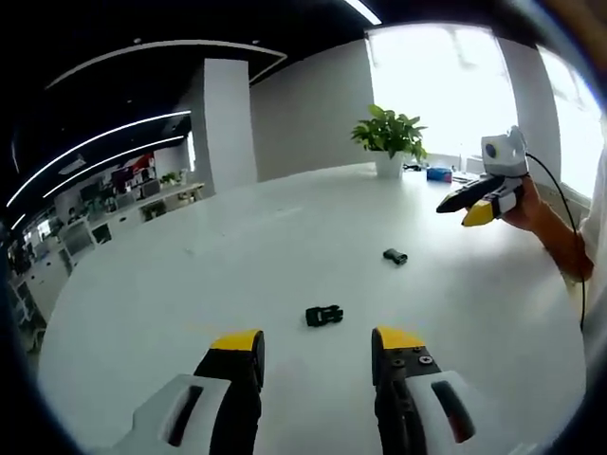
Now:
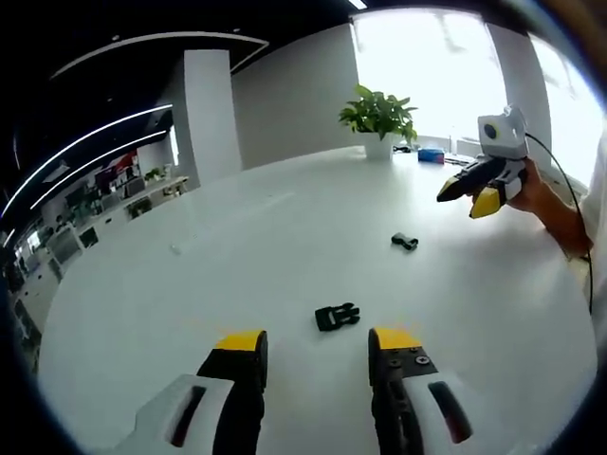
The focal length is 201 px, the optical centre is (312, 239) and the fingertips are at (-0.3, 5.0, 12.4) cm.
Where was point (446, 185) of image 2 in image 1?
[446, 198]
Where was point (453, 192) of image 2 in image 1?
[453, 205]
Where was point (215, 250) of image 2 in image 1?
[225, 255]
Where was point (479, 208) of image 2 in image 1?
[472, 218]
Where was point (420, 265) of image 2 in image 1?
[415, 279]
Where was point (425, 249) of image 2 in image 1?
[420, 265]
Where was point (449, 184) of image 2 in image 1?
[448, 197]
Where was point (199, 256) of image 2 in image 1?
[209, 260]
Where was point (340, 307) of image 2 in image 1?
[327, 308]
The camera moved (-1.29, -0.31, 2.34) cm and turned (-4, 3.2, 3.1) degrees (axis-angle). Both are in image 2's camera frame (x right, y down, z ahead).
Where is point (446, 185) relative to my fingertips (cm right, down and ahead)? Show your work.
In image 1: (446, 198)
Lens distortion: too large to triangulate
Depth by eye ≈ 24.0 cm
Right of the camera ≈ 19.7 cm
Down from the camera ≈ -8.0 cm
From the fingertips = (right, down, depth) − fingertips = (19.7, -8.0, 24.0) − (-0.3, 5.0, 12.4) = (20.0, -13.0, 11.6) cm
Between the fingers? no
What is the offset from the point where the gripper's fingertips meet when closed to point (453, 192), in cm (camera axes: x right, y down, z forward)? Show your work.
In image 1: (453, 205)
Lens distortion: too large to triangulate
Depth by eye ≈ 23.3 cm
Right of the camera ≈ 20.5 cm
Down from the camera ≈ -6.8 cm
From the fingertips = (right, down, depth) − fingertips = (20.5, -6.8, 23.3) − (-0.3, 5.0, 12.4) = (20.8, -11.8, 10.9) cm
Between the fingers? no
